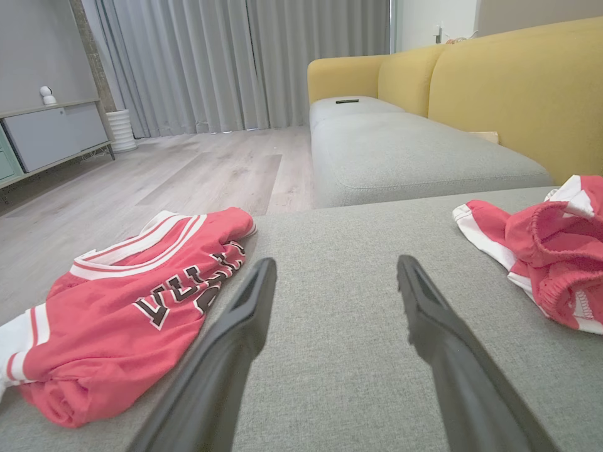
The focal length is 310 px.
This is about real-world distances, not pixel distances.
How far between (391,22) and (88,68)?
10.184 ft

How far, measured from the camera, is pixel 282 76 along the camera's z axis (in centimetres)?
366.0

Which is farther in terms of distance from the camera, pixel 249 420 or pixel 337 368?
pixel 337 368

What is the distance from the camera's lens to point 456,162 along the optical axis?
0.73 meters

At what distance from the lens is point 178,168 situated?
7.919 ft

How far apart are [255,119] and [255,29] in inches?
37.42

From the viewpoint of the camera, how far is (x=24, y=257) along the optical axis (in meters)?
1.34

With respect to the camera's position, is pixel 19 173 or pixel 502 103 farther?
pixel 19 173

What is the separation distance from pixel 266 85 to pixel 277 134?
0.74 metres

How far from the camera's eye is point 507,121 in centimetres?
93.1

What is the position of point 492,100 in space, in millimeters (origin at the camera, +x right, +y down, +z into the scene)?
(671, -444, 1015)

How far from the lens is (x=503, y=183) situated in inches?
26.74

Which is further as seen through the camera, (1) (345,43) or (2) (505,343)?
(1) (345,43)

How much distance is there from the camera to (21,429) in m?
0.22

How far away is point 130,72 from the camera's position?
369.5 cm

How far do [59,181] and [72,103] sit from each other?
0.59 meters

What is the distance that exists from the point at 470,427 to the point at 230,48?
13.539 ft

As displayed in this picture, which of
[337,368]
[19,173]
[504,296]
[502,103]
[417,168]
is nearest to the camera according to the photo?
[337,368]

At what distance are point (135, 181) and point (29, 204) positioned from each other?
60.4cm

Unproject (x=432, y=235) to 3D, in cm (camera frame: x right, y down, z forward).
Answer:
(16.3, 1.1, 36.6)

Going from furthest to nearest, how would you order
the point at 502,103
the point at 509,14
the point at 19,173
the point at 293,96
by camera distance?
1. the point at 293,96
2. the point at 19,173
3. the point at 509,14
4. the point at 502,103

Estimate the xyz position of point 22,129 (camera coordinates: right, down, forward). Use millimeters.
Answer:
(-1693, -590, 1985)

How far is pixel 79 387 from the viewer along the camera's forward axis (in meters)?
0.22
